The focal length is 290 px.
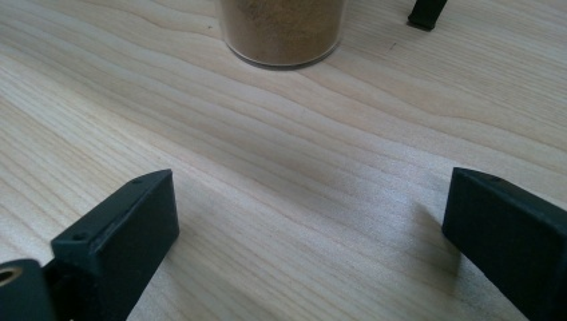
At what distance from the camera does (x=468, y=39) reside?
4.74 inches

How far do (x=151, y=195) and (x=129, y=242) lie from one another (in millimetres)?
11

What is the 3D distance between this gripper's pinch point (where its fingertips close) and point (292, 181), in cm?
2.1

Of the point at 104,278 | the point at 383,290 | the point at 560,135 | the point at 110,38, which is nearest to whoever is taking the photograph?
the point at 104,278

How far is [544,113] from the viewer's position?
0.10 m

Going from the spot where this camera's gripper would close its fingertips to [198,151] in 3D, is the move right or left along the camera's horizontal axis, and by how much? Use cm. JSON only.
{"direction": "left", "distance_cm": 3.7}

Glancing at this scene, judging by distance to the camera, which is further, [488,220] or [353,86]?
[353,86]

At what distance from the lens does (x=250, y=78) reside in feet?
0.37

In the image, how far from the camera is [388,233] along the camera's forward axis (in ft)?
0.28

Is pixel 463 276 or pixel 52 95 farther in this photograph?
pixel 52 95

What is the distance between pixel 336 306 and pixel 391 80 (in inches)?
3.22

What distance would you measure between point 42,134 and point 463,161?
0.471ft

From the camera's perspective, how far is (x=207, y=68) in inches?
4.51

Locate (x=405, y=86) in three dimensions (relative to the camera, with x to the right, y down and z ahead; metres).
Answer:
(0.047, -0.028, 0.109)

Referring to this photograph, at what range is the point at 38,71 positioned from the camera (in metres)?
0.12

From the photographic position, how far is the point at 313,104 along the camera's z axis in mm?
106

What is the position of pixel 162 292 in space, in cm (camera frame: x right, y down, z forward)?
(-3.2, 3.5, 7.8)

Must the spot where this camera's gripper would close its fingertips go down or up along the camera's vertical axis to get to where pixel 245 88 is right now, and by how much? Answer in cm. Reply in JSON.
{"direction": "up", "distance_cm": 3.6}

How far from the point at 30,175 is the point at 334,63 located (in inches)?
4.47

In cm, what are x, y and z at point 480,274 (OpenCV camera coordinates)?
(5.4, 3.1, 7.8)

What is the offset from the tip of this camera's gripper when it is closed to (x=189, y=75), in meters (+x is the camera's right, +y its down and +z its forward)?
(-0.045, -0.042, 0.001)

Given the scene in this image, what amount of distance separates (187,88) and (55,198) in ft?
0.18

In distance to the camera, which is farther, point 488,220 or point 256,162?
point 256,162

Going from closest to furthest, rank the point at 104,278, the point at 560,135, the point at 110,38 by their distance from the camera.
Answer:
the point at 104,278 → the point at 560,135 → the point at 110,38

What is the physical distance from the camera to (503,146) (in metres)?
0.10

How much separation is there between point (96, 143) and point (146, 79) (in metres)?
0.03

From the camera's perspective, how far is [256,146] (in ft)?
0.32
